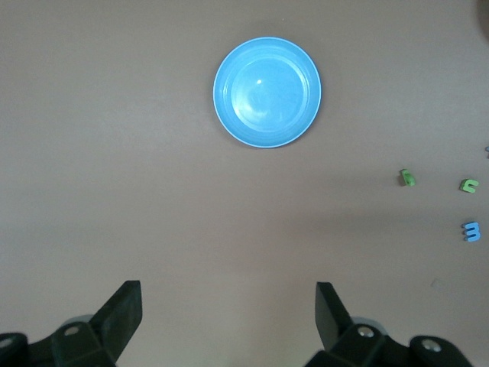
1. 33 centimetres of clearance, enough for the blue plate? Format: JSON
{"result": true}
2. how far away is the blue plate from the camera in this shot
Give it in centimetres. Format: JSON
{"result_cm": 57}
